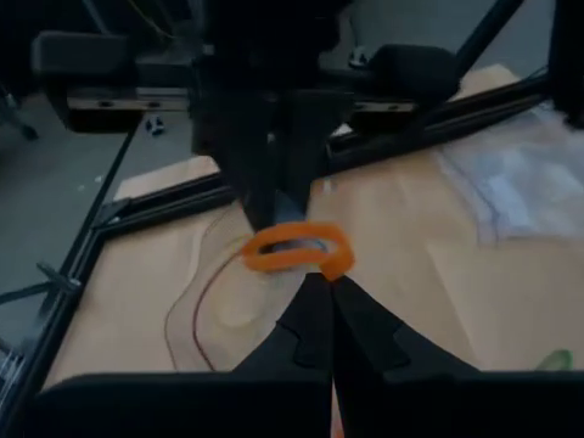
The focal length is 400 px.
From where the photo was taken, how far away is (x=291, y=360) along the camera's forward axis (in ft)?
0.201

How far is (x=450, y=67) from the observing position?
19.3 cm

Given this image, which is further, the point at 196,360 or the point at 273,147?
the point at 196,360

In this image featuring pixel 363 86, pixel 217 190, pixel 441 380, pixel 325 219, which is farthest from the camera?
pixel 217 190

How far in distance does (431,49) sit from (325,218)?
342mm

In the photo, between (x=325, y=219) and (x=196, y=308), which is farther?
(x=325, y=219)

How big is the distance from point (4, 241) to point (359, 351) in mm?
2897

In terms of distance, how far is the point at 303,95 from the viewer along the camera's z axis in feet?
0.566

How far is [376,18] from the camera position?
10.577 feet

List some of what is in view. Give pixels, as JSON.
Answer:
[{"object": "single orange band", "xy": [298, 248]}]

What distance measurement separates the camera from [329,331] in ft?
0.236

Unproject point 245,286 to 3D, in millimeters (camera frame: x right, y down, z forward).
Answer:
(-57, 82, 480)

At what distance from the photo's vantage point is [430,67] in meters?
0.189

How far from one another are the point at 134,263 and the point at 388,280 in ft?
1.225

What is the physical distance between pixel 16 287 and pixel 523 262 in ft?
7.498

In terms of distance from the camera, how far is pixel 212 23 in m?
0.168

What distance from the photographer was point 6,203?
2773 millimetres

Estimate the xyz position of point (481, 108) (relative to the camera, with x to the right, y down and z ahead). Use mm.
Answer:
(274, -160, 565)
